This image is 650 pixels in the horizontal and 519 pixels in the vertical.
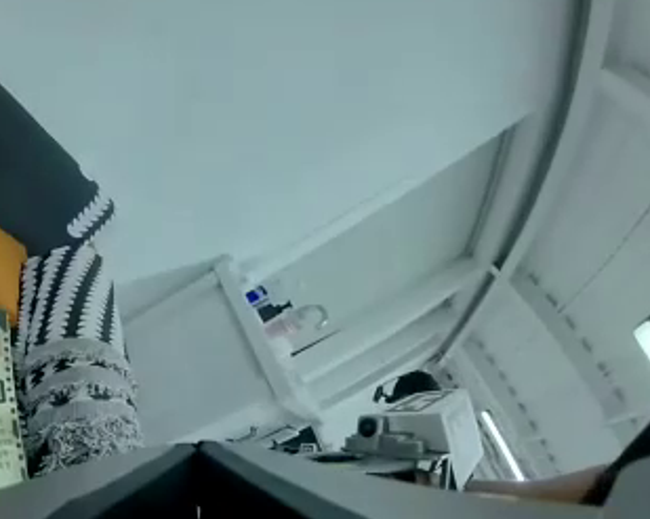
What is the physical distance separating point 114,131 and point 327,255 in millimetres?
1188

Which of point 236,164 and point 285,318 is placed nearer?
point 236,164

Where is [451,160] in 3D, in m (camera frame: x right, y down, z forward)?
(0.567, -0.429, 1.461)

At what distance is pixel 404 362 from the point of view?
164.32 inches

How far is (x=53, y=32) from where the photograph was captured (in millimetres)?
369

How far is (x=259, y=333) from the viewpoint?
883 mm

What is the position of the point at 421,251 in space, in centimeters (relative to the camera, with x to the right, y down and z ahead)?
(67.1, -6.2, 233.5)

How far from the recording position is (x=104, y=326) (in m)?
0.472

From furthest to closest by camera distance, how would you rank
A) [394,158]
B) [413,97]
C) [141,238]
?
[394,158]
[413,97]
[141,238]

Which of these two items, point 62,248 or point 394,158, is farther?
point 394,158

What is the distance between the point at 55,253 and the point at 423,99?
3.945ft

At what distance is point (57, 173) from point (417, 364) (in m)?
4.908

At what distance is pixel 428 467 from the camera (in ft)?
0.705

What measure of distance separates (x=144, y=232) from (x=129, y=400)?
0.511 m

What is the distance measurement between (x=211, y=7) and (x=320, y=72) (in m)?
0.331

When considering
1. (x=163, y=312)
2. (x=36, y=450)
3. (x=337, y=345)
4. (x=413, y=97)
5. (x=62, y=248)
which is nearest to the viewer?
(x=36, y=450)

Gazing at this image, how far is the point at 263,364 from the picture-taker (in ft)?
2.744

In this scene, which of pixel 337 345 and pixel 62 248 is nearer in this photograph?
pixel 62 248

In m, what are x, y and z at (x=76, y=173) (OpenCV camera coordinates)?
(-0.500, -0.204, 0.521)

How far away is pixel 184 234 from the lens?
0.874 meters

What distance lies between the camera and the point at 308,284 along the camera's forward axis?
1743 millimetres

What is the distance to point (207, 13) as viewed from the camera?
541 millimetres

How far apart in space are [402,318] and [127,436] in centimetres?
260.7
